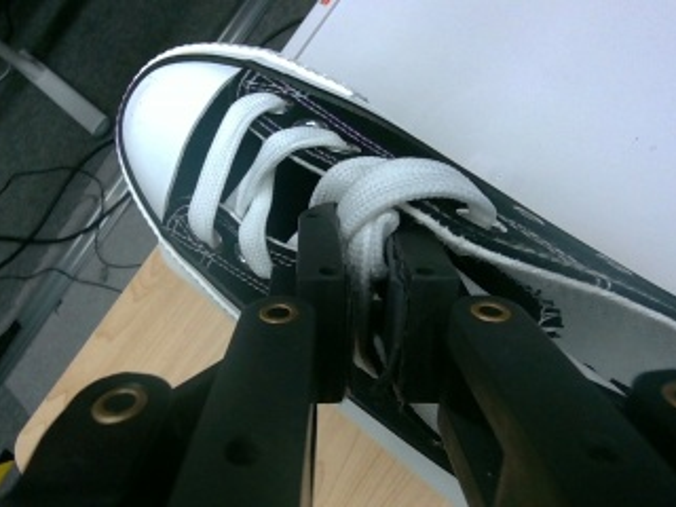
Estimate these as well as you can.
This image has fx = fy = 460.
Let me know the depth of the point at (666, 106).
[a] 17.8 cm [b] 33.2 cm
a
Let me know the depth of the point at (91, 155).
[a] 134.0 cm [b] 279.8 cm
a
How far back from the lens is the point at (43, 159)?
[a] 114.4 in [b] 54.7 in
b
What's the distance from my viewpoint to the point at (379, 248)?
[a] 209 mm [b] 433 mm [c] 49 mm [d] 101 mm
d
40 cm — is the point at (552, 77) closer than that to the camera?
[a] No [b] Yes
b
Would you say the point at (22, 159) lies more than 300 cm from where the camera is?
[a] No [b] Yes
a
